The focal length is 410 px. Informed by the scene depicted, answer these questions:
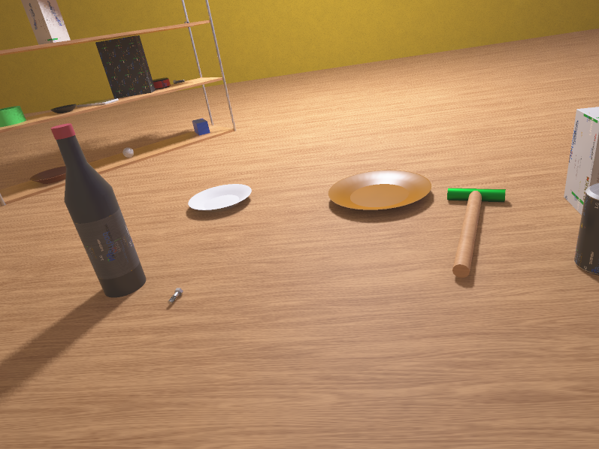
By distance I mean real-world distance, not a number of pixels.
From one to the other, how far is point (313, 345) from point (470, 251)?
0.991ft

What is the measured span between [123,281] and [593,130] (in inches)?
33.21

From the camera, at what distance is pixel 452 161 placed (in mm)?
1095

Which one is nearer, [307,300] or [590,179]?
[307,300]

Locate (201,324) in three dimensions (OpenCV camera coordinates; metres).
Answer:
(-0.151, 0.154, 0.634)

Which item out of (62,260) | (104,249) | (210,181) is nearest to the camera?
(104,249)

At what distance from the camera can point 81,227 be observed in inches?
26.73

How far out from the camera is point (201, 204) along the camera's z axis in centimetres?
106.6

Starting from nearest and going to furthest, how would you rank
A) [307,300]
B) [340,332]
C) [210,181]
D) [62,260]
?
[340,332] → [307,300] → [62,260] → [210,181]

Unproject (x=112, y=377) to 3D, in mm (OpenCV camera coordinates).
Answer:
(-254, 207, 560)

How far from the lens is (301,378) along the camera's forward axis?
0.510 m

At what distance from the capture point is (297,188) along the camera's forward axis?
1088mm

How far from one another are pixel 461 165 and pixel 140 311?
2.712 feet

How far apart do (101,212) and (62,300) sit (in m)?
0.211

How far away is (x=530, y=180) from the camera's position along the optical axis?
917 mm

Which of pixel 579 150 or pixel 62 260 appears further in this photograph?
pixel 62 260

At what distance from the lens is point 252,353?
562 mm

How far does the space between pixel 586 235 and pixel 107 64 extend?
1.598m

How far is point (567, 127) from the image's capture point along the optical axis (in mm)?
1200

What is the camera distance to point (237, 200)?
106.0 centimetres

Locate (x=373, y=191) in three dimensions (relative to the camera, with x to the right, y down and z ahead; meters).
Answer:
(0.177, -0.080, 0.985)

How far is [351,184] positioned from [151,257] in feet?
1.626

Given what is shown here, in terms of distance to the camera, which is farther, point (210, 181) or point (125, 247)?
point (210, 181)
